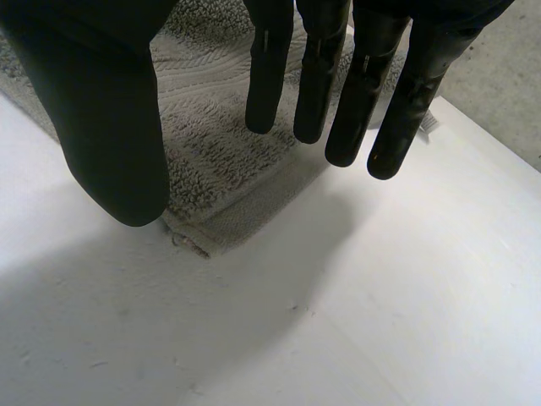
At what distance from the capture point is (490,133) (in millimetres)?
530

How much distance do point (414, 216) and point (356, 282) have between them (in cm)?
8.4

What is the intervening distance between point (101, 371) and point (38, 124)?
93 millimetres

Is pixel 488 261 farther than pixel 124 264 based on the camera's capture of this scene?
Yes

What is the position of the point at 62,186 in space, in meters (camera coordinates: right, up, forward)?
(-0.069, 0.005, 0.110)

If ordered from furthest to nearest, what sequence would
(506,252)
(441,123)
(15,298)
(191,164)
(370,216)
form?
(441,123) > (506,252) > (370,216) > (191,164) > (15,298)

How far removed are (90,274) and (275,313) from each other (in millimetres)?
60

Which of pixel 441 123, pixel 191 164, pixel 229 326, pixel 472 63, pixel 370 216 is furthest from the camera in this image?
pixel 472 63

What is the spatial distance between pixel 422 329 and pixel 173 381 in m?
0.108

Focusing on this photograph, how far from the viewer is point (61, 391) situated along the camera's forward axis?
0.075m

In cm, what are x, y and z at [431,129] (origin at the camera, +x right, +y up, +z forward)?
(17.6, 7.6, 35.6)

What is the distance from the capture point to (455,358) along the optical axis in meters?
0.141

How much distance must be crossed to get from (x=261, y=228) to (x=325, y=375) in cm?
6.0

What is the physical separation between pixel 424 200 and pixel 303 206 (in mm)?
110

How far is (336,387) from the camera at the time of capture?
0.351ft

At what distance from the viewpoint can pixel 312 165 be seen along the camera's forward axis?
0.187 m

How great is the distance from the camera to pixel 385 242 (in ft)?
0.571

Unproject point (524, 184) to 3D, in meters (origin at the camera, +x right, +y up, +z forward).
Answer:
(0.305, 0.018, 0.391)

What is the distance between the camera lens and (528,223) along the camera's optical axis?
295mm

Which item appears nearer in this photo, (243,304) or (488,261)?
(243,304)

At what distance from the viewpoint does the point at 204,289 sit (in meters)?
0.109

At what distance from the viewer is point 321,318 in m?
0.123

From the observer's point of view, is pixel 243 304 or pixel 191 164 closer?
pixel 243 304
